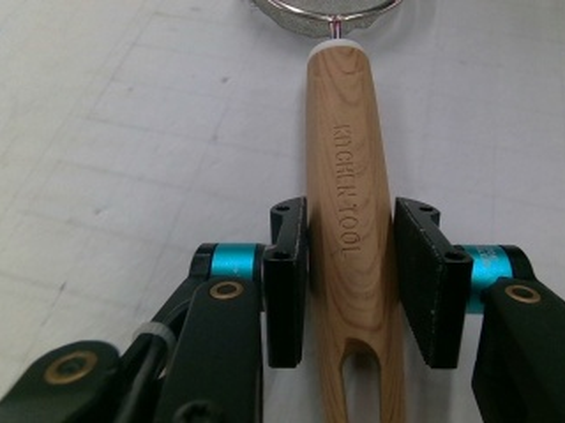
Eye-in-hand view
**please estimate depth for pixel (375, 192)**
It's 9.1cm away.

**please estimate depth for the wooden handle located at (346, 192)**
It's 9.0cm away.

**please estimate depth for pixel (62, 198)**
It's 13.0cm away.

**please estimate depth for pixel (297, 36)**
It's 15.7cm away.

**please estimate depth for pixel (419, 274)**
It's 7.5cm away.

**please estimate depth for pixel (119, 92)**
It's 14.9cm away.

